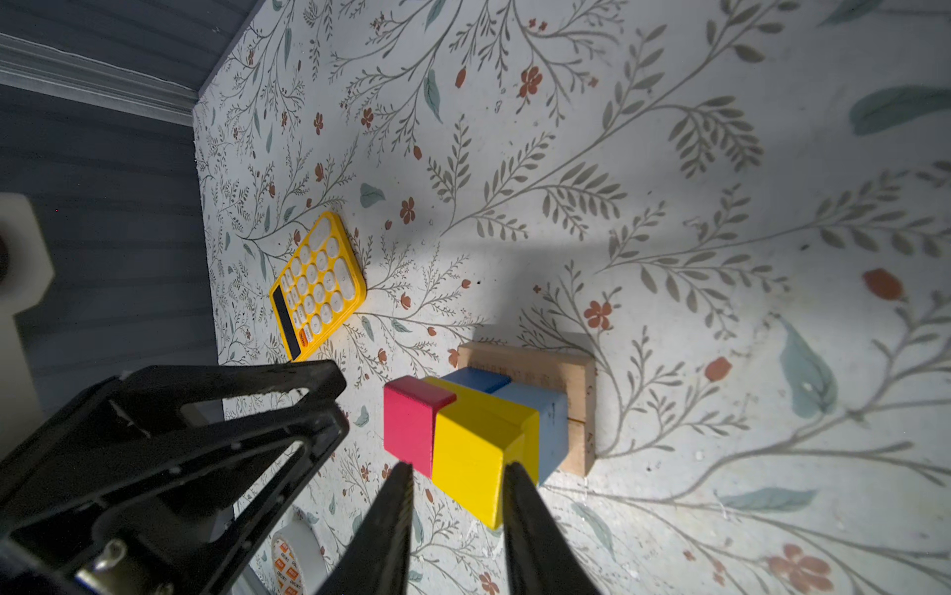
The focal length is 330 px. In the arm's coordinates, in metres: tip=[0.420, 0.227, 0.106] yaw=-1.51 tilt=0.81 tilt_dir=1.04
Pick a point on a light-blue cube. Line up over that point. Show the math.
Light-blue cube: pixel (550, 428)
Spot straight below the gripper: (501, 446)
Error right in the image: about 0.001 m
Error up in the image: about -0.006 m (measured in the arm's xy plane; from this camera angle, the point appears above the landing spot)
Image right, in the arm's axes = (cos(yaw), sin(yaw)) = (cos(-1.51), sin(-1.51)) = (0.061, -0.998)
Image up, in the arm's axes = (-sin(yaw), cos(yaw)) = (0.998, 0.061)
Move = error right * image right + error up * image up = 0.001 * (0.061, -0.998) + (-0.006) * (0.998, 0.061) = (-0.006, -0.001) m
Target = tip + move = (0.420, 0.227) + (-0.006, -0.001) = (0.414, 0.226) m
Length of the move = sqrt((-0.006)^2 + (-0.001)^2) = 0.006 m
Lined up already (within 0.02 m)? 0.006 < 0.02, so yes
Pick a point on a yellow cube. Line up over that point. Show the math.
Yellow cube: pixel (471, 452)
Spot straight below the gripper: (501, 446)
Error right in the image: about -0.009 m
Error up in the image: about -0.002 m
Image right, in the arm's axes = (cos(yaw), sin(yaw)) = (cos(-1.51), sin(-1.51)) = (0.061, -0.998)
Image up, in the arm's axes = (-sin(yaw), cos(yaw)) = (0.998, 0.061)
Move = error right * image right + error up * image up = -0.009 * (0.061, -0.998) + (-0.002) * (0.998, 0.061) = (-0.003, 0.009) m
Target = tip + move = (0.420, 0.227) + (-0.003, 0.009) = (0.417, 0.236) m
Length of the move = sqrt((-0.003)^2 + 0.009^2) = 0.009 m
Lined up already (within 0.02 m)? 0.009 < 0.02, so yes
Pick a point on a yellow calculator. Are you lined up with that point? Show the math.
Yellow calculator: pixel (318, 288)
Spot straight below the gripper: (501, 446)
Error right in the image: about -0.228 m
Error up in the image: about 0.042 m
Image right, in the arm's axes = (cos(yaw), sin(yaw)) = (cos(-1.51), sin(-1.51)) = (0.061, -0.998)
Image up, in the arm's axes = (-sin(yaw), cos(yaw)) = (0.998, 0.061)
Move = error right * image right + error up * image up = -0.228 * (0.061, -0.998) + 0.042 * (0.998, 0.061) = (0.028, 0.230) m
Target = tip + move = (0.420, 0.227) + (0.028, 0.230) = (0.448, 0.457) m
Length of the move = sqrt(0.028^2 + 0.230^2) = 0.232 m
Lined up (within 0.02 m)? 0.232 >= 0.02, so no
